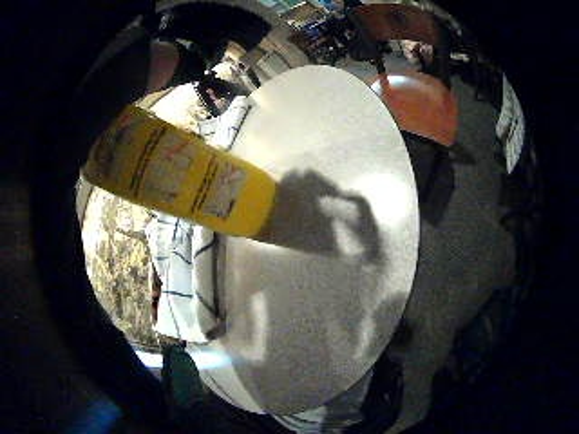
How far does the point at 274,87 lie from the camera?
17.9 cm

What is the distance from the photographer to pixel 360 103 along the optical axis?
2.57 inches

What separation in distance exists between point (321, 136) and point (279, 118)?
2.81 inches

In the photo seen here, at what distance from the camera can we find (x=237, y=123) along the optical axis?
19.2cm

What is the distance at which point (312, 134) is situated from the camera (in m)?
0.084

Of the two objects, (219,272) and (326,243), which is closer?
(326,243)

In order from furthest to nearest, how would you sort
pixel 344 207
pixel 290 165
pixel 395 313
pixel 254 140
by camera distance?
pixel 254 140 → pixel 290 165 → pixel 344 207 → pixel 395 313

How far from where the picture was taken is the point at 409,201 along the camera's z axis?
0.127ft

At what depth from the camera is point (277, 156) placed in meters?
0.100

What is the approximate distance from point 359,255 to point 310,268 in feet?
0.072

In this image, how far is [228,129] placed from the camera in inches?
7.33

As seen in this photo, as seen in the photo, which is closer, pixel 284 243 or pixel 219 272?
pixel 284 243

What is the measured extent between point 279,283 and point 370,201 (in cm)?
5.8

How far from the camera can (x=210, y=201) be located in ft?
0.199

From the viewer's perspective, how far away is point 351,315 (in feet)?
0.129

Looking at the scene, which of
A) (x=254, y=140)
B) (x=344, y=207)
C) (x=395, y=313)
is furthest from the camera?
(x=254, y=140)

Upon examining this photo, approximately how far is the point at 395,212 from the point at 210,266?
0.139m

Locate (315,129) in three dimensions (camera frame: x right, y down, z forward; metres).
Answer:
(0.015, -0.054, 0.083)

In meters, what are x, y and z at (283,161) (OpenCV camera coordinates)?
(-0.008, -0.033, 0.093)

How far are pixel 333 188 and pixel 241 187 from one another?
47 millimetres

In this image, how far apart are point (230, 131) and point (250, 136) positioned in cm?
6.7

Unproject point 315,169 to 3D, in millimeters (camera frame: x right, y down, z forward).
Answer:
(12, -22, 73)

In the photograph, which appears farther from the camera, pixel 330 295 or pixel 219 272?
pixel 219 272
